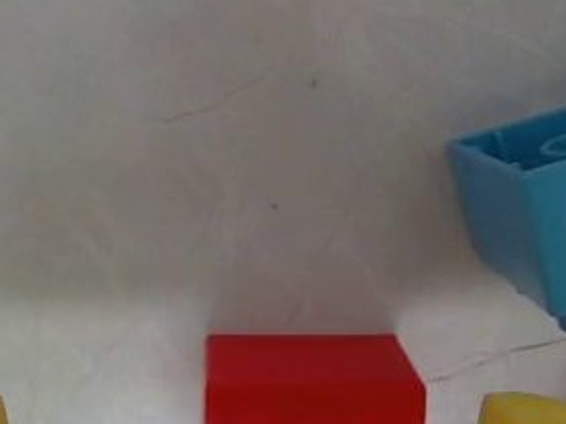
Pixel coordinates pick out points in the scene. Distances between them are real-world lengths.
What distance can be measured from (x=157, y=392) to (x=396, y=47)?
0.068 meters

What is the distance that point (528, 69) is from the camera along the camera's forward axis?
12.6 centimetres

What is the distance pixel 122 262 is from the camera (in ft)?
0.419

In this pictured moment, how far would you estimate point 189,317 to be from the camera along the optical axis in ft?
0.428

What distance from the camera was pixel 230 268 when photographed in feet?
0.424

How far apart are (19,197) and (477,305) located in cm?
7.6

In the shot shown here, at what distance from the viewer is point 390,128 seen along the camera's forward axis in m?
0.126

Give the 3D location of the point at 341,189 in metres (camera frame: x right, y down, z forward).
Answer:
(0.009, -0.004, 0.128)

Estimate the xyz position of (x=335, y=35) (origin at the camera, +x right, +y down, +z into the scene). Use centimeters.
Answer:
(0.8, -2.8, 12.3)

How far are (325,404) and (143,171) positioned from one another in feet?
0.146

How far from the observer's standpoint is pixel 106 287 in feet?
0.421

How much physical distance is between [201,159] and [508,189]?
0.154 feet

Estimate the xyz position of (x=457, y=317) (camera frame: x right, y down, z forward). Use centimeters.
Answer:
(2.8, 1.7, 13.4)

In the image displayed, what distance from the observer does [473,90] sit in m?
0.126

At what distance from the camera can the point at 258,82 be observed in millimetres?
123

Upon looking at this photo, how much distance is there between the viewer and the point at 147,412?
133mm
